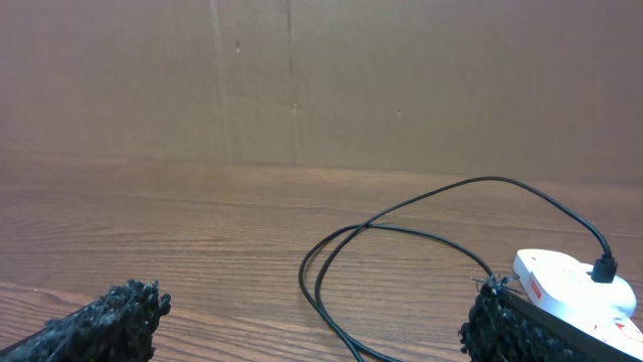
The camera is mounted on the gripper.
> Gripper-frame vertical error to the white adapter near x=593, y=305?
12.6 centimetres down
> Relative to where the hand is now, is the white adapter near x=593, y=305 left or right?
right
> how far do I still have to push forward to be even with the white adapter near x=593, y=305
roughly 12.1 centimetres
